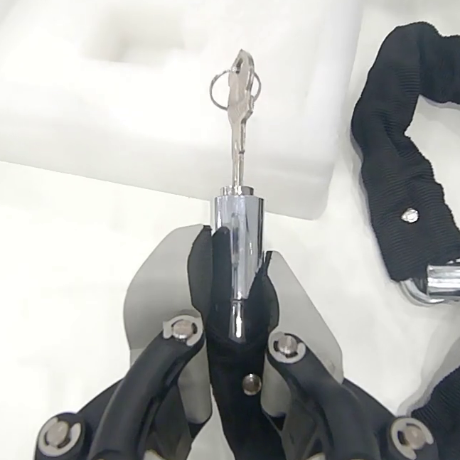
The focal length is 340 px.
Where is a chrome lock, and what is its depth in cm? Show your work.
Position in the image: (447, 283)
Edge pixels: (452, 263), (457, 300)
Size in pixels = √((457 − 452)² + (300 − 263)²) = 37 px
True size ≈ 1.5 cm
Distance = focal length × true size / size in pixels = 340 × 1.5 / 37 = 13.8 cm
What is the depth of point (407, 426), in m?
0.071
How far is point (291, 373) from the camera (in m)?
0.077
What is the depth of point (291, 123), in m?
0.134
